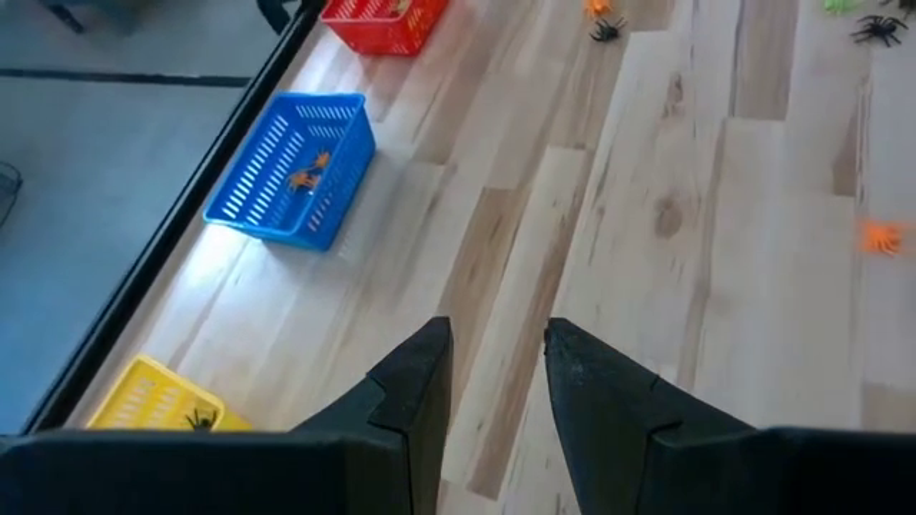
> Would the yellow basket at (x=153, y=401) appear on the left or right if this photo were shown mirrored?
right
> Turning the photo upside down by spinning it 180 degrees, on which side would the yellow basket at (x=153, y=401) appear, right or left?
right
